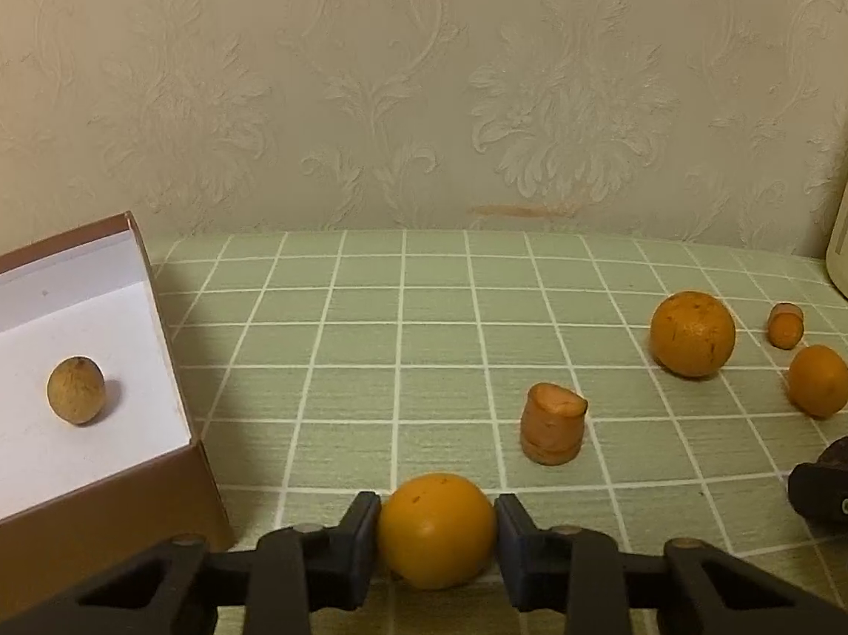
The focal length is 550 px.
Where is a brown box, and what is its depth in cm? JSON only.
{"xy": [46, 525], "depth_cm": 11.4}
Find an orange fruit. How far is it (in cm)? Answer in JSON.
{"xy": [434, 529], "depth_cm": 13.1}
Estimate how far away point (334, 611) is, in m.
0.147
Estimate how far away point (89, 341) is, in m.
0.245
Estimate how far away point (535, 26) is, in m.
0.293
